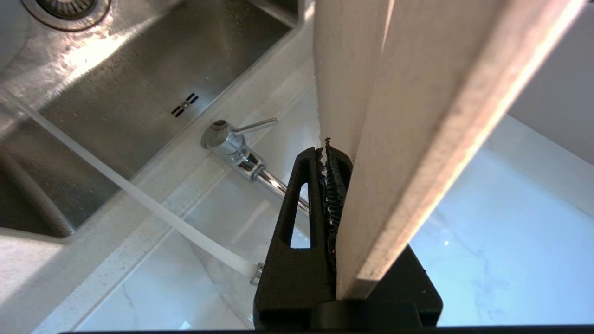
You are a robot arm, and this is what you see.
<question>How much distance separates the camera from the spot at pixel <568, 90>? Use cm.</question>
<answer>The z-distance from the camera to the spot at pixel <568, 90> is 53.2 cm.</answer>
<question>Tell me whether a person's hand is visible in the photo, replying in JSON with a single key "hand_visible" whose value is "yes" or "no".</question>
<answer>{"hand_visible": "no"}</answer>
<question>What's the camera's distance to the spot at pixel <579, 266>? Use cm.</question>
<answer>The range from the camera to the spot at pixel <579, 266> is 53.9 cm.</answer>
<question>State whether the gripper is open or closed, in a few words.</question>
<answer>Closed on an object</answer>
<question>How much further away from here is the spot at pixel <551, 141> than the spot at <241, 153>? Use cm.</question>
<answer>The depth offset of the spot at pixel <551, 141> relative to the spot at <241, 153> is 12.9 cm.</answer>
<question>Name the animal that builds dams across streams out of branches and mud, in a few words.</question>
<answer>The beaver</answer>
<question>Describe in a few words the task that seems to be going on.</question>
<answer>Moving a held tan object near a sink</answer>
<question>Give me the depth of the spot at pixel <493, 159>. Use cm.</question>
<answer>The depth of the spot at pixel <493, 159> is 62.2 cm.</answer>
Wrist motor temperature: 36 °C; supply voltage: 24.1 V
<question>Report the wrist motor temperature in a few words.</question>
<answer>36 °C</answer>
